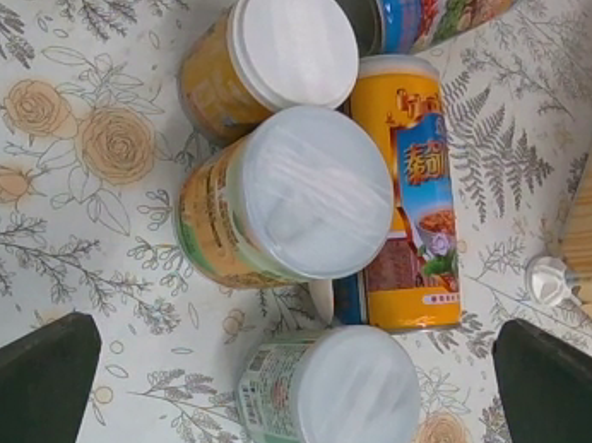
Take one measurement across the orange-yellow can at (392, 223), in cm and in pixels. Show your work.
Physical span ≈ 14.0 cm
Edges: (382, 57), (399, 330)
Span in pixels = sqrt((399 - 382)^2 + (330 - 57)^2) = 274 px
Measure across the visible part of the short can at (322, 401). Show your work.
Physical span ≈ 8.9 cm
Edges: (238, 401), (420, 401)
Span in pixels = 420 - 238 = 182 px
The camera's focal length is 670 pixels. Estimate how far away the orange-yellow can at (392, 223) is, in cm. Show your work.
Distance from the camera = focal length * physical span / span in pixels = 670 * 14.0 / 274 = 34.2 cm
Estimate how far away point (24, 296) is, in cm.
29.6
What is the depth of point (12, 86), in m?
0.30
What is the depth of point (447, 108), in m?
0.45
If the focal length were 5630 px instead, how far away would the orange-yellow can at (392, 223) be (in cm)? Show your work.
Distance from the camera = focal length * physical span / span in pixels = 5630 * 14.0 / 274 = 287.7 cm
